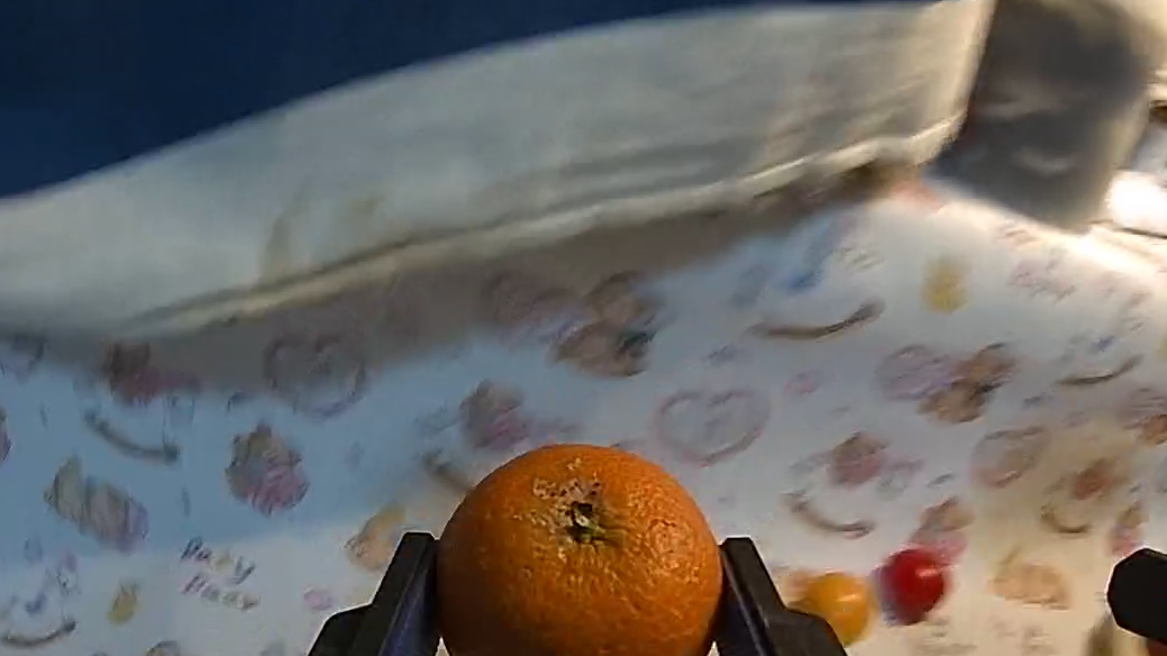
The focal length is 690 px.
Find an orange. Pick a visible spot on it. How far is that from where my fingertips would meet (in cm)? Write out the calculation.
Where the fingertips would meet: at (569, 553), depth ≈ 13.1 cm
Orange: at (576, 568), depth ≈ 9.6 cm
Forward = object depth - fingertip depth = 9.6 - 13.1 = -3.5 cm
Right of the fingertips ≈ 0.1 cm
Down from the fingertips ≈ -0.7 cm
Distance = √(forward² + right² + down²) = √((-3.5)² + 0.1² + (-0.7)²) = 3.6 cm
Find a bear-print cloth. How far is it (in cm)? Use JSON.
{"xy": [46, 534], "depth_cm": 21.1}
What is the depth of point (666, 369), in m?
0.21
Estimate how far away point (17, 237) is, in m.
0.12
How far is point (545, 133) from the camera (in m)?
0.14
